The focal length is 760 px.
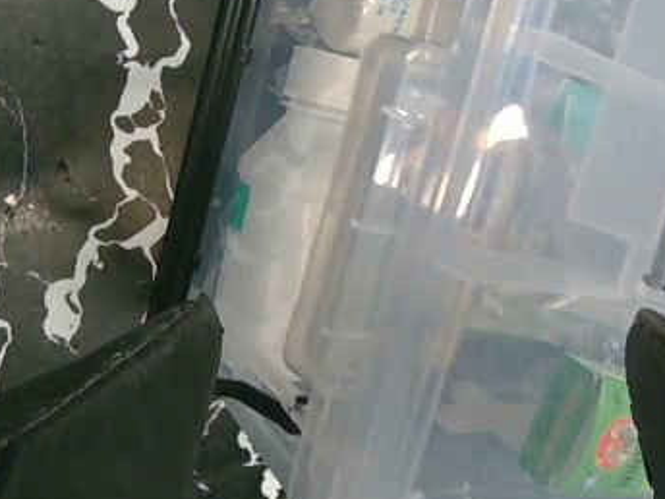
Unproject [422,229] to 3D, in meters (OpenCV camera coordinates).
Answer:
(0.017, -0.004, 0.142)

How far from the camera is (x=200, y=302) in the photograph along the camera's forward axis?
0.147 metres

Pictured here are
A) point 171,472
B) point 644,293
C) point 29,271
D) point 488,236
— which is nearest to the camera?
point 171,472

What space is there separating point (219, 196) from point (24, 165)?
0.193 ft

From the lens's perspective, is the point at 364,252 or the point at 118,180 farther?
the point at 118,180

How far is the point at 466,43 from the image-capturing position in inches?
5.24

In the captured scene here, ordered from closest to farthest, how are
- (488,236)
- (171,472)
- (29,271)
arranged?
(171,472), (488,236), (29,271)

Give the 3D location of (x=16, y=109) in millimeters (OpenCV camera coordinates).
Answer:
(-86, -39, 219)

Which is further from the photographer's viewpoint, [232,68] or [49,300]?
[49,300]

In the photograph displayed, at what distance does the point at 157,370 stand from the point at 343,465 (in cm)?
4.8

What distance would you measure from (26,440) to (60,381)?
2.1cm

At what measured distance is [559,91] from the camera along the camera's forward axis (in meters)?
0.143

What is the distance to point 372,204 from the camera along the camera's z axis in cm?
13.8

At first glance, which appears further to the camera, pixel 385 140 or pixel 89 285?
pixel 89 285

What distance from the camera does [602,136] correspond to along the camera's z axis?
0.499 ft

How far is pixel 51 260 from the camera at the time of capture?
236 millimetres

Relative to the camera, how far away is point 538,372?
169 mm

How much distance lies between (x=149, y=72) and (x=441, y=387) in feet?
0.444

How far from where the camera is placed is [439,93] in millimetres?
134

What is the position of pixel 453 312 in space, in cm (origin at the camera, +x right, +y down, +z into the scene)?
(2.4, 1.3, 15.1)

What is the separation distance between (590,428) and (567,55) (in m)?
0.096

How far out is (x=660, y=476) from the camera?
12.0cm
